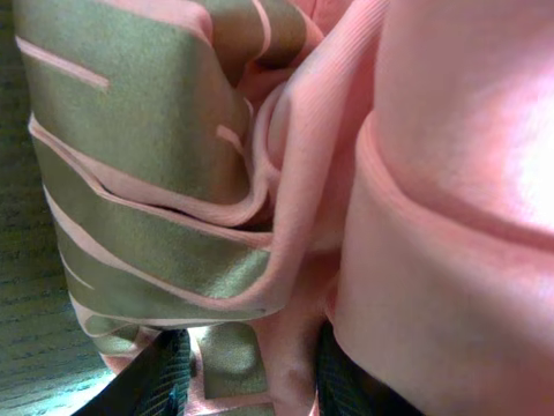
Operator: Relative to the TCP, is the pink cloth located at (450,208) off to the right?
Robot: yes
